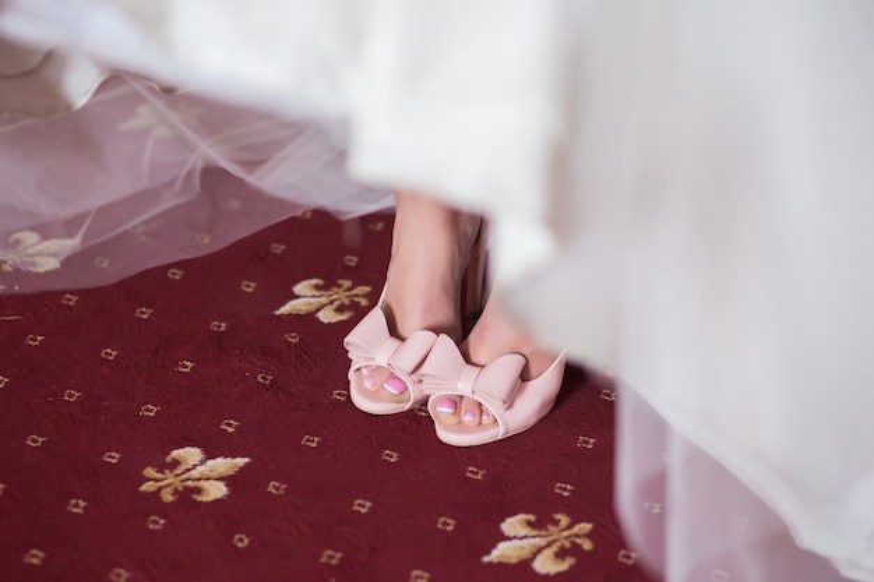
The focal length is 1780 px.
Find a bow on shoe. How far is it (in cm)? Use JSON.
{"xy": [471, 376], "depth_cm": 162.9}
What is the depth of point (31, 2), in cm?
131.3
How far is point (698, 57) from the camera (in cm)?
131.2
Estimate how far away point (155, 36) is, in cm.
130.9
